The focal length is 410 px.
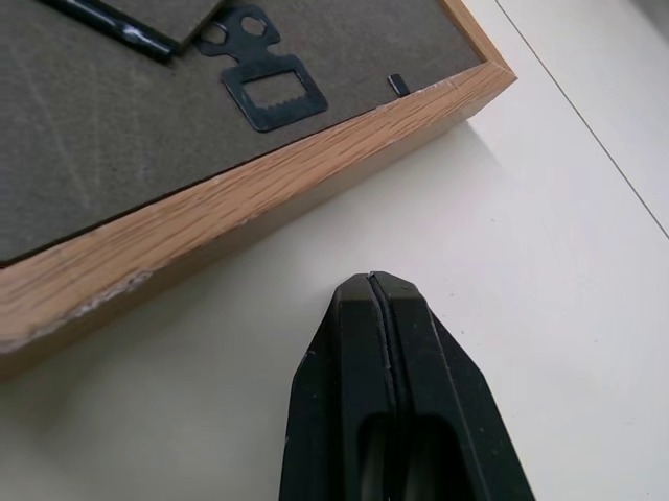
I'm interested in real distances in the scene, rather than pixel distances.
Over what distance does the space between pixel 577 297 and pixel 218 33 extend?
14.1cm

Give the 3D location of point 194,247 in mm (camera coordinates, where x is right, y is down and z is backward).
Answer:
(-23, 0, -70)

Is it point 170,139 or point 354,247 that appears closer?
point 170,139

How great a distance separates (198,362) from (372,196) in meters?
0.068

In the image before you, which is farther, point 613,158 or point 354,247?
point 613,158

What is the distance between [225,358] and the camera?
3.45 inches

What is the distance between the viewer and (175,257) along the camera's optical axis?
6.8cm

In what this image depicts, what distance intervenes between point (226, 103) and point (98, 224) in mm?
37

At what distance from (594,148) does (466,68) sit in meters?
0.107

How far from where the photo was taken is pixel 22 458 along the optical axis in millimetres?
68

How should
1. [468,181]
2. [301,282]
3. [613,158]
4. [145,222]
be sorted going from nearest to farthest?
[145,222] → [301,282] → [468,181] → [613,158]

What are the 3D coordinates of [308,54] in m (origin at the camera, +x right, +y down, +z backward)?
(-0.006, -0.050, -0.104)

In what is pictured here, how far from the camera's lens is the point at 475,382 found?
0.064m

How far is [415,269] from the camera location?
0.389ft

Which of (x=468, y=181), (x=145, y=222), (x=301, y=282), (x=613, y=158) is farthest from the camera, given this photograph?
(x=613, y=158)

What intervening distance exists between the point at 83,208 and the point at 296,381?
0.043 meters

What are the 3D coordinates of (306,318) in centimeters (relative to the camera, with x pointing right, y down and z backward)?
(-0.6, 1.7, -9.9)

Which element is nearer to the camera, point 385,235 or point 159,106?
point 159,106

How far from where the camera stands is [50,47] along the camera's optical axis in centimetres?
7.3

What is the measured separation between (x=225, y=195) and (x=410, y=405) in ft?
0.158

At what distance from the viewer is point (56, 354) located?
0.246 ft

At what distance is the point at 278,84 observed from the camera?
95 mm

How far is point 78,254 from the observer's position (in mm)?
61
